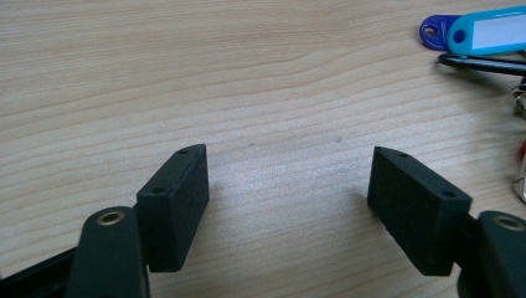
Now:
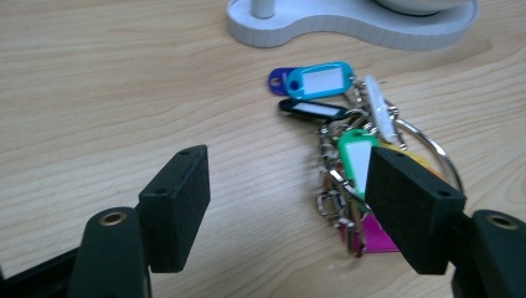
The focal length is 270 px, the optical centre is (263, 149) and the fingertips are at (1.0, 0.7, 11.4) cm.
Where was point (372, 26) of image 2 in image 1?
out of view
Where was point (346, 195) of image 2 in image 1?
out of view
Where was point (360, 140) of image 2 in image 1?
out of view
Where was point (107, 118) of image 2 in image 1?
[230, 61]
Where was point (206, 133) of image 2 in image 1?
[349, 86]
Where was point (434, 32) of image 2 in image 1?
out of view
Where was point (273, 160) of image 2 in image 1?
[439, 126]
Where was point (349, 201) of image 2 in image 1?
out of view
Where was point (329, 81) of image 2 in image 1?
[509, 32]
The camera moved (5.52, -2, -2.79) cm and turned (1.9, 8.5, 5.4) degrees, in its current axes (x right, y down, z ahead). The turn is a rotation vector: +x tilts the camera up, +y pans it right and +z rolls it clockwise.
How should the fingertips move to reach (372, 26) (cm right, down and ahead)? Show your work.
Match in image 1: out of view, so can't triangulate
Depth ≈ 22.6 cm
Right of the camera = (x - centre x) · depth / focal length = (372 - 263) · 22.6 / 270 = 9.1 cm
Down from the camera = (y - centre y) · depth / focal length = (26 - 149) · 22.6 / 270 = -10.3 cm
From the fingertips = (right, down, depth) - fingertips = (9.1, -10.3, 22.6) - (1.0, 0.7, 11.4) = (8.1, -11.0, 11.2) cm
Would closing now pinch that exact spot? no
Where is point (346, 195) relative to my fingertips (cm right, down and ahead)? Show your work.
Match in image 1: out of view, so can't triangulate
Depth ≈ 13.3 cm
Right of the camera = (x - centre x) · depth / focal length = (346 - 263) · 13.3 / 270 = 4.1 cm
Down from the camera = (y - centre y) · depth / focal length = (195 - 149) · 13.3 / 270 = 2.3 cm
From the fingertips = (right, down, depth) - fingertips = (4.1, 2.3, 13.3) - (1.0, 0.7, 11.4) = (3.1, 1.6, 1.9) cm
Would closing now pinch that exact spot? no
